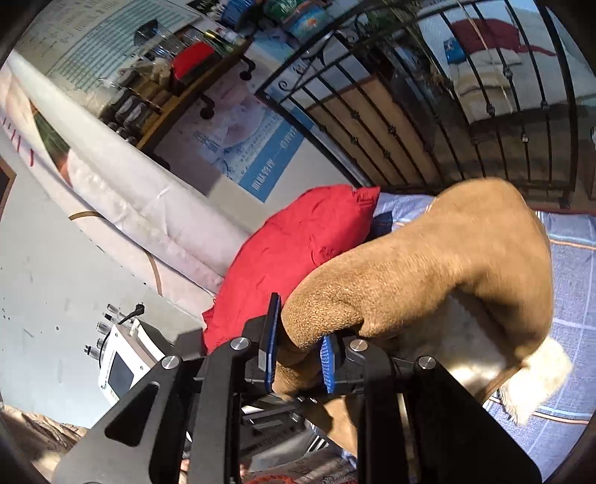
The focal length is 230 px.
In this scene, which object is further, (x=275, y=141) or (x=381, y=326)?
(x=275, y=141)

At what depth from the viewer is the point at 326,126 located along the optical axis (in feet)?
3.524

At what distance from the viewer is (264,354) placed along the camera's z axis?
0.259 feet

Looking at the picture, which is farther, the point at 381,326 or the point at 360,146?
the point at 360,146

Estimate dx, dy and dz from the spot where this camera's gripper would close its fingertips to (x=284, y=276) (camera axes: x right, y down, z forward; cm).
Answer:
(-2.8, 3.1, 36.6)

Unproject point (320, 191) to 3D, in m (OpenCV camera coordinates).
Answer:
(0.057, -0.131, 0.551)

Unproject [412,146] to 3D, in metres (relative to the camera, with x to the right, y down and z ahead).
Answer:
(0.534, -0.453, 0.893)

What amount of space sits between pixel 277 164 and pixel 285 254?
71.6cm

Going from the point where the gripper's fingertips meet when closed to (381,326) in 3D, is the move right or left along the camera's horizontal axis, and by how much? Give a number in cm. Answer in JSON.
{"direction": "right", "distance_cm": 3.8}

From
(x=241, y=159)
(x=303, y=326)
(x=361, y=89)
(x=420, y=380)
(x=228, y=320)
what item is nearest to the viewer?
(x=420, y=380)

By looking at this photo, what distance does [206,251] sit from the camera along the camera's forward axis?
63.9 centimetres

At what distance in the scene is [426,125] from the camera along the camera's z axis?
31.01 inches

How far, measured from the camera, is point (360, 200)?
0.472 m

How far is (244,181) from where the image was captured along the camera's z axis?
101.3cm

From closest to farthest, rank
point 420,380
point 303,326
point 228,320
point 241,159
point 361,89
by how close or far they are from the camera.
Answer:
1. point 420,380
2. point 303,326
3. point 228,320
4. point 361,89
5. point 241,159

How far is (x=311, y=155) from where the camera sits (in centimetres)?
120.1

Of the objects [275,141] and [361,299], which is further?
[275,141]

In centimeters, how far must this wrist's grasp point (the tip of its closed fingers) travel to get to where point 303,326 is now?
3.3

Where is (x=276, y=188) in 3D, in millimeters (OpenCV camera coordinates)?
(-100, -278, 1102)

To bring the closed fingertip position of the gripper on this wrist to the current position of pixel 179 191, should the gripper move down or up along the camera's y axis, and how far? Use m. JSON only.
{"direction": "up", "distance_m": 0.186}

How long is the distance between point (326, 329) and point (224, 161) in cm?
101.0

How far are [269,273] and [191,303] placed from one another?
1.003 feet

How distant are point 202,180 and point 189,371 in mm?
969

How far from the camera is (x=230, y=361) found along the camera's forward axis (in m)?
0.072

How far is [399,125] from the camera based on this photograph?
2.721 ft

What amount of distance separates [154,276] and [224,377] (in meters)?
0.640

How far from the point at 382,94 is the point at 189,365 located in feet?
3.272
